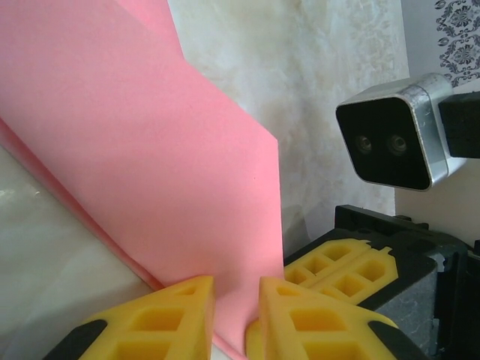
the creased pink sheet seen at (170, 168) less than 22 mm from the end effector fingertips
no
